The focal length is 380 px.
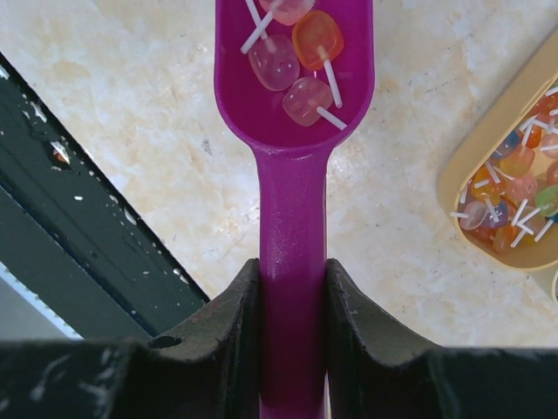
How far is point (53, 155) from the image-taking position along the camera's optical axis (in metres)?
0.285

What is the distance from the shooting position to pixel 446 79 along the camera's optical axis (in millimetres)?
247

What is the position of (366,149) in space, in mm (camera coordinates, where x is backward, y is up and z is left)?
(-271, 43, -64)

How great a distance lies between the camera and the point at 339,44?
0.136 metres

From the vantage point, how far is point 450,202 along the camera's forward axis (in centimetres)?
24.6

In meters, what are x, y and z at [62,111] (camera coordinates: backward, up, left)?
(-0.272, 0.068, 0.150)

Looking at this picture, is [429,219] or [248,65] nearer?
[248,65]

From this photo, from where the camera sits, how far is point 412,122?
261 millimetres

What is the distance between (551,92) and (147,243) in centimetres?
30.1

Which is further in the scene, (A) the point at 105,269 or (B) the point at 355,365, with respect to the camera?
(A) the point at 105,269

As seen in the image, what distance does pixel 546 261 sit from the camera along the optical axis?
25.3 centimetres

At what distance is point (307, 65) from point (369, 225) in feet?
0.596

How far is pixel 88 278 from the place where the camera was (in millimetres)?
322

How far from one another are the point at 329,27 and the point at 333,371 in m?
0.113

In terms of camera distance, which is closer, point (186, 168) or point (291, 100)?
point (291, 100)

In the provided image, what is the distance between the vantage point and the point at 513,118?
0.216 metres

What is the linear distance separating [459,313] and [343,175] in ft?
0.564
